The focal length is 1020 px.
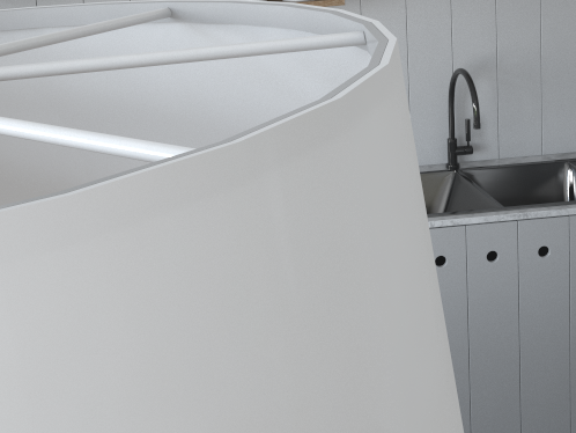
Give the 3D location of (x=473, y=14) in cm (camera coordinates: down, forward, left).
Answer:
(-68, 345, -62)

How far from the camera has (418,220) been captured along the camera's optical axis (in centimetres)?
30

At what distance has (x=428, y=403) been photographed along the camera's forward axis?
0.96 ft

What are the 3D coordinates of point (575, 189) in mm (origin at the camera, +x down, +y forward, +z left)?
(-97, 3500, -945)

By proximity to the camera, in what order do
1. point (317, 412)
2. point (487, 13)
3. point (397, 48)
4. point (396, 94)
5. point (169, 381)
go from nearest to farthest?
point (169, 381), point (317, 412), point (396, 94), point (397, 48), point (487, 13)

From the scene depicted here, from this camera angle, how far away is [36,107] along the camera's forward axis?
1.76 feet

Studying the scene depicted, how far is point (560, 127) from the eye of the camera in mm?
3618

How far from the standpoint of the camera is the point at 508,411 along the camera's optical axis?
3253 mm

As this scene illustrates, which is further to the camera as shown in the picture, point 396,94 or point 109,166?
point 109,166

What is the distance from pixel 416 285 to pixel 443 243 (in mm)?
2798

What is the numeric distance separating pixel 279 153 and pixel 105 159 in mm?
333

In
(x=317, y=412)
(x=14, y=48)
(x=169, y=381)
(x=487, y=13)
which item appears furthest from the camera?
(x=487, y=13)

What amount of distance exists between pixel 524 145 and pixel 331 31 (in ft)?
10.9

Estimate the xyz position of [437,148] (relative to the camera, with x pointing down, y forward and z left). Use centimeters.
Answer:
(-24, 357, -51)

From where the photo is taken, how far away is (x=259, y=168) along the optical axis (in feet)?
0.71

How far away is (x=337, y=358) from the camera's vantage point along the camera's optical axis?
24 cm

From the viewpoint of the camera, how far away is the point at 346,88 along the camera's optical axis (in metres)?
0.25

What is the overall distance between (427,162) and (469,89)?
0.29 m

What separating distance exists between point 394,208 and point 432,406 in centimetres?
6

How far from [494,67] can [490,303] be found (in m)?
0.85

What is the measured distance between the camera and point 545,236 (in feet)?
10.2

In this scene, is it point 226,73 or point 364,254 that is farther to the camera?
point 226,73

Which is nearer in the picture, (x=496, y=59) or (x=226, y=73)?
(x=226, y=73)
